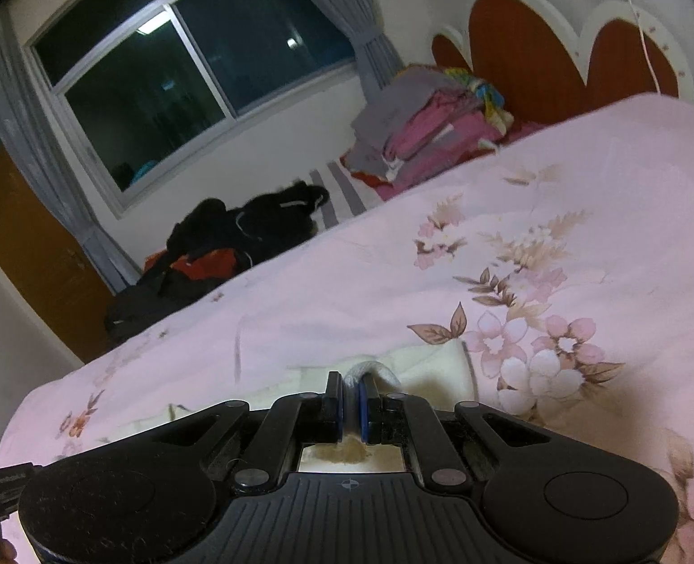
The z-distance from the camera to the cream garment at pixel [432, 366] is 22.8 cm.
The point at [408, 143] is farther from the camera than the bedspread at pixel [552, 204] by 82.3 cm.
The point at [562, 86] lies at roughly 78.5 cm from the camera.
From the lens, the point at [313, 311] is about 33.6 cm away.
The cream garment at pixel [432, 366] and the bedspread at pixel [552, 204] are 22.7 cm apart.
